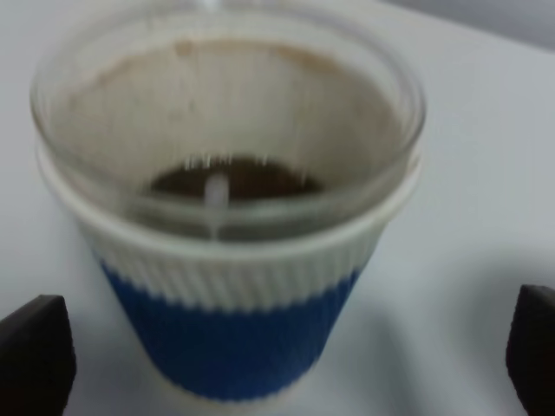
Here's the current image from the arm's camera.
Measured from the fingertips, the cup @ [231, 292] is 2.9 cm away.
